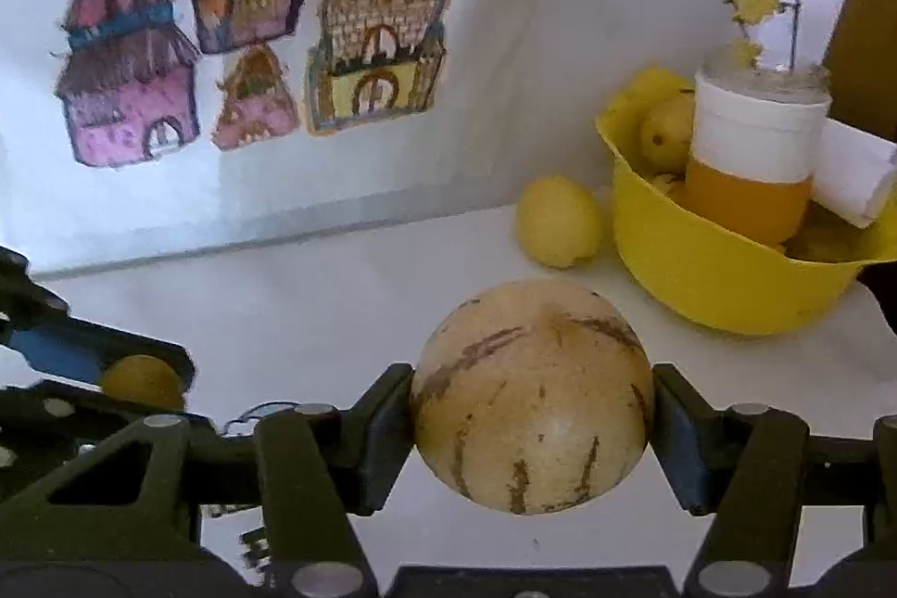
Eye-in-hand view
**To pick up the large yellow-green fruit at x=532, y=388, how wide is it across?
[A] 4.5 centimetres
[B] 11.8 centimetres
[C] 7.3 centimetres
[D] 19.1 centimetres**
[A]

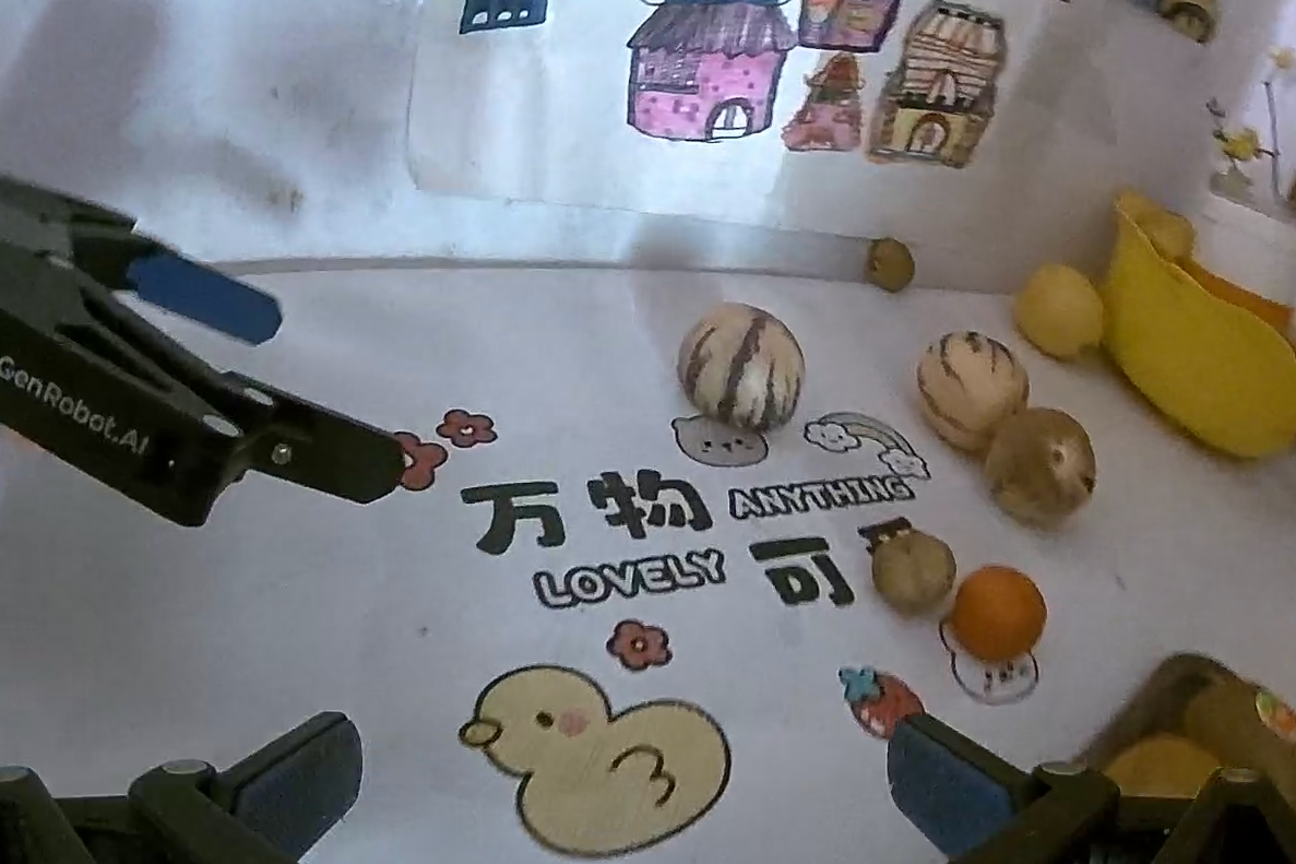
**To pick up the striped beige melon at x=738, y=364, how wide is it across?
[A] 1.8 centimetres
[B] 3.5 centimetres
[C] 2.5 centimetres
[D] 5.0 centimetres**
[D]

